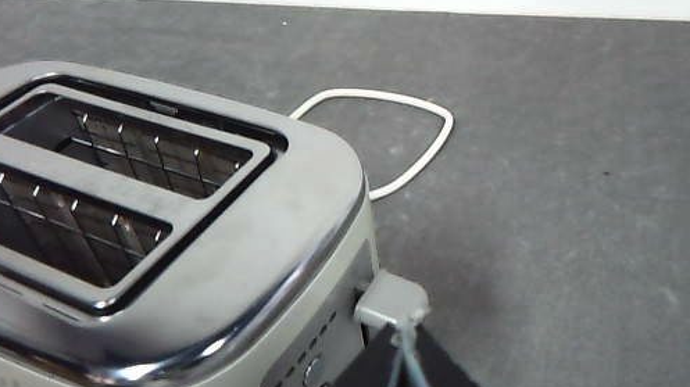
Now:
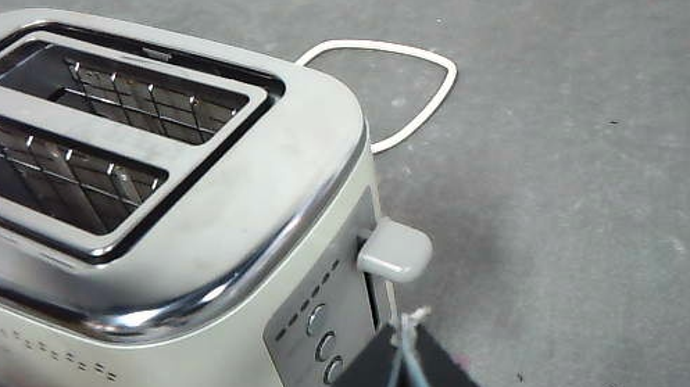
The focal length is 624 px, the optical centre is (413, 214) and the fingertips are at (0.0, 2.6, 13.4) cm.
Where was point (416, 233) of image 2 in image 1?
[412, 285]
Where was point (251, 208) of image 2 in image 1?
[252, 263]
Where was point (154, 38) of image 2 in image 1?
[161, 92]
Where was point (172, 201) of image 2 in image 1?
[175, 255]
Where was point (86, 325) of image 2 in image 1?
[86, 377]
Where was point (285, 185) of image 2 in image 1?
[286, 240]
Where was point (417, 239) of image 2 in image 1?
[413, 290]
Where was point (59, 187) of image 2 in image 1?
[61, 235]
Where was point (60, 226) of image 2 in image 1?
[63, 278]
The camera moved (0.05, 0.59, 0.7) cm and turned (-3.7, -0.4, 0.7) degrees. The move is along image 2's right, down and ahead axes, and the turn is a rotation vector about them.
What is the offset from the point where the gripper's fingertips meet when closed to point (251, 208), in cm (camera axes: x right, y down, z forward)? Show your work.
Match in image 1: (252, 263)
Lens distortion: small
Without the rotation = (252, 263) rotated by (3.7, 0.4, -0.7) degrees = (257, 224)
Parallax in y = 224 - 208 = 16 px
Pixels from centre = 224 - 214 = 10 px
Depth = (focal length * move down - pixels from centre * move ahead) / parallax = (624 * 0.59 - 10 * 0.7) / 16 = (368.16 - 7) / 16 = 361.16 / 16 = 22.6 cm
Right of the camera = (x - centre x) * depth / focal length = (251 - 413) * 22.6 / 624 = -5.9 cm
Down from the camera = (y - centre y) * depth / focal length = (208 - 214) * 22.6 / 624 = -0.2 cm
From the fingertips = (right, down, depth) - fingertips = (-5.9, -0.2, 22.6) - (0.0, 2.6, 13.4) = (-5.9, -2.8, 9.2) cm
Is that point where the fingertips would close? no
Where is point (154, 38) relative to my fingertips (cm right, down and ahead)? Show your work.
Match in image 1: (161, 92)
Lens distortion: small
Without the rotation = (161, 92) rotated by (3.7, 0.4, -0.7) degrees = (161, 53)
Parallax in y = 53 - 38 = 15 px
Pixels from centre = 53 - 214 = -161 px
Depth = (focal length * move down - pixels from centre * move ahead) / parallax = (624 * 0.59 - (-161) * 0.7) / 15 = (368.16 - (-112.7)) / 15 = 480.86 / 15 = 32.1 cm
Right of the camera = (x - centre x) * depth / focal length = (154 - 413) * 32.1 / 624 = -13.3 cm
Down from the camera = (y - centre y) * depth / focal length = (38 - 214) * 32.1 / 624 = -9.1 cm
From the fingertips = (right, down, depth) - fingertips = (-13.3, -9.1, 32.1) - (0.0, 2.6, 13.4) = (-13.3, -11.7, 18.7) cm
Is that point where the fingertips would close? no
